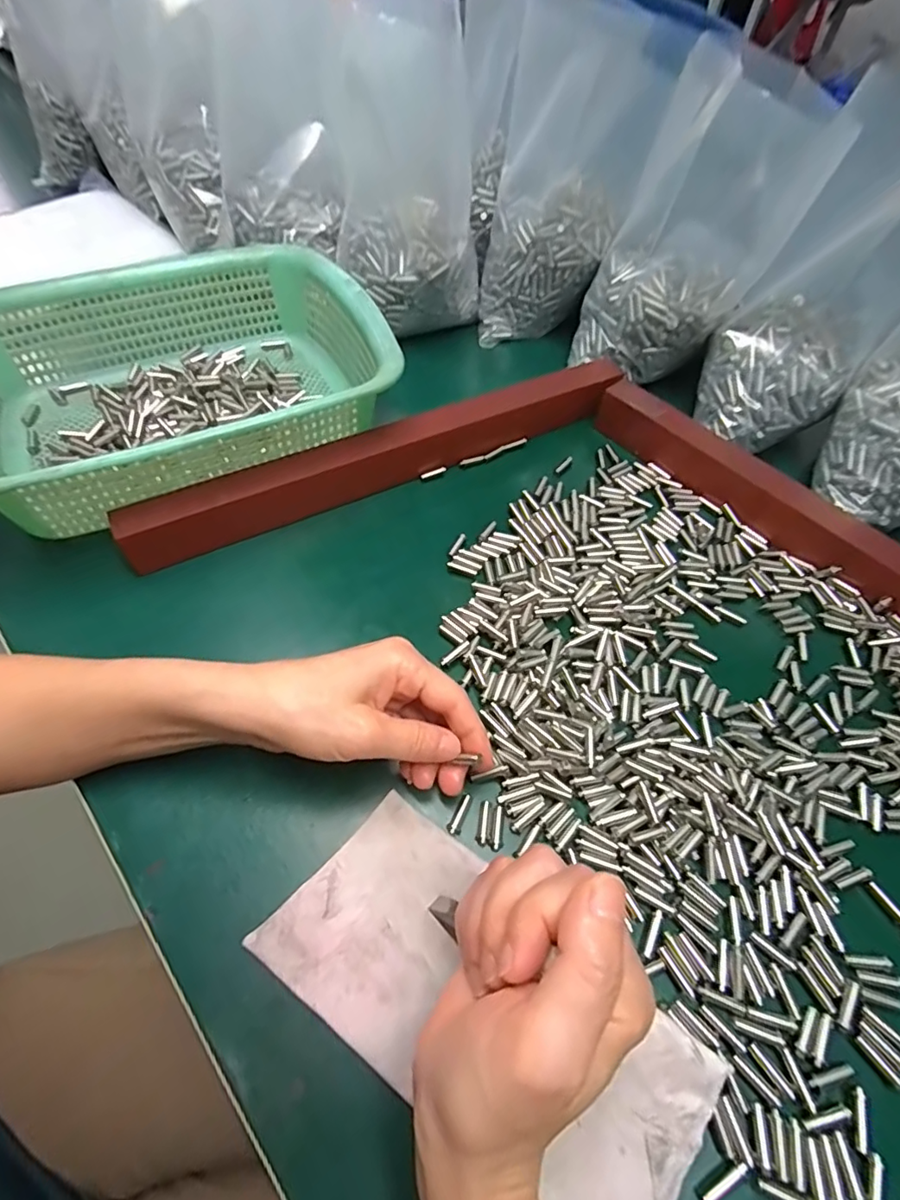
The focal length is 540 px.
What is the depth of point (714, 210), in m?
0.39
